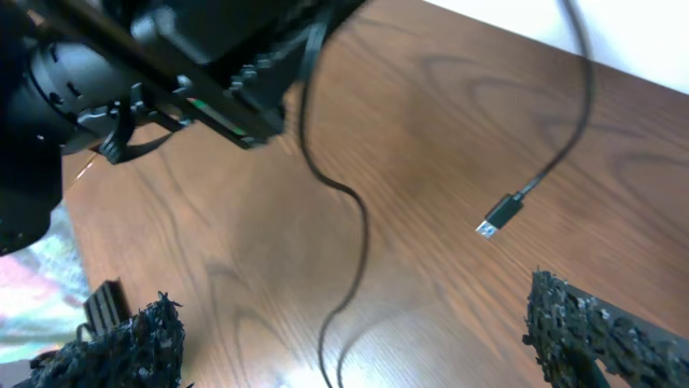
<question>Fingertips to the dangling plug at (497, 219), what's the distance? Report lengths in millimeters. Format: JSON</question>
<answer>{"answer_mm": 353}</answer>
